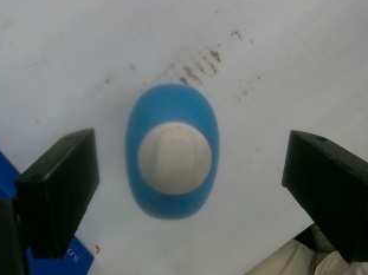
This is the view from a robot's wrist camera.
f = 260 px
I need the width of the white cap at x=173, y=157.
I'd say 3.1cm.
Tell me how far into the scene the white cap at x=173, y=157 sits, measured from the camera.
The white cap at x=173, y=157 sits about 10.5cm away.
